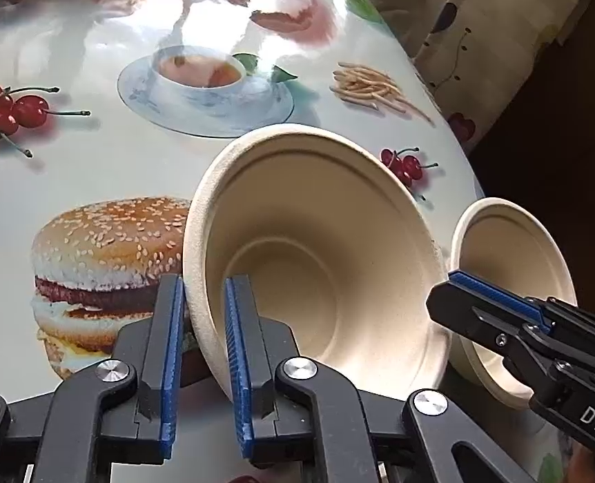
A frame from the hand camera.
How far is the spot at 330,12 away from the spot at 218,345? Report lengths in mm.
~301 mm
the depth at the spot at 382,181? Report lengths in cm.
Maybe 19.1 cm.
